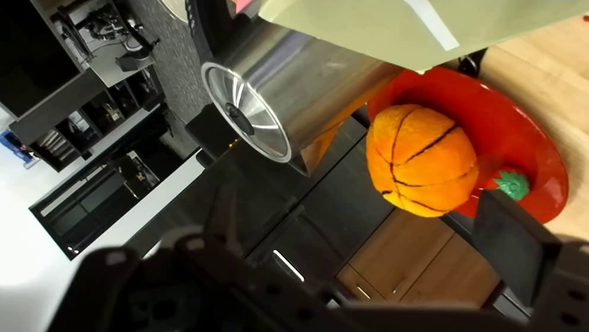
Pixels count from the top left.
**Question:** Suppose the orange pumpkin and the steel kettle trade spots. Would the orange pumpkin then be the one farther left in the image?
**Answer:** Yes

**Question:** To push the orange pumpkin off the farther of the photo's left and right edges, which side of it do I poke, right or left?
**Answer:** Right

**Question:** If objects were handed over in order from the top of the image to the bottom, which of the orange pumpkin or the steel kettle would be handed over last?
**Answer:** The orange pumpkin

